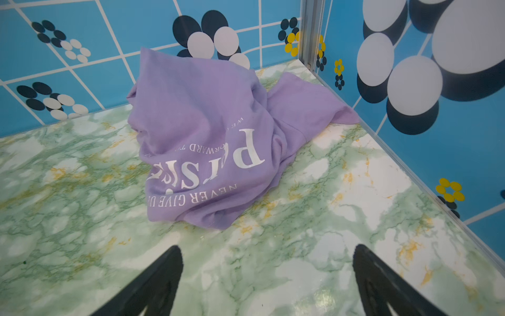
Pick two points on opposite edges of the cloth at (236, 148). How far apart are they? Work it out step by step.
Real span ≈ 22.7 cm
Opposite edges: (224, 228), (248, 70)
Apparent span = √((248 - 224)² + (228 - 70)²) = 160 px
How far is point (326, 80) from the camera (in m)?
0.443
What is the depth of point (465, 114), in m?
0.209
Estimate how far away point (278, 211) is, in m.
0.217
